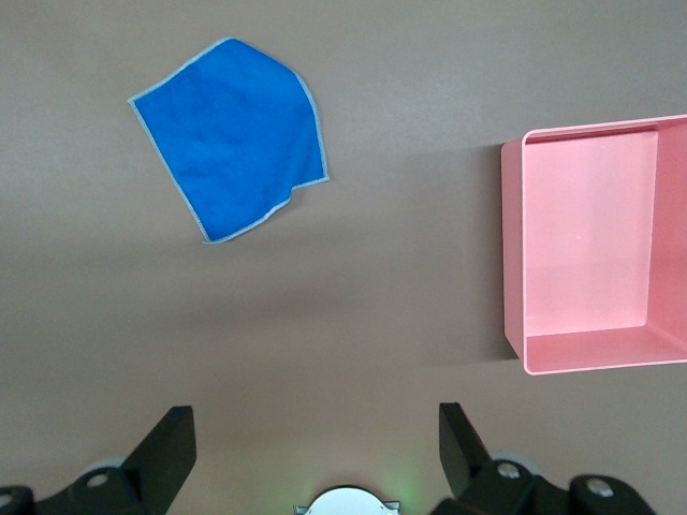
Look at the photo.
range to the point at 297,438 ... 70 cm.
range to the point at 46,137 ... 60 cm.
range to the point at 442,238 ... 62 cm.
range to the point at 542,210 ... 61 cm.
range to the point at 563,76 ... 57 cm.
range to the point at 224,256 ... 64 cm.
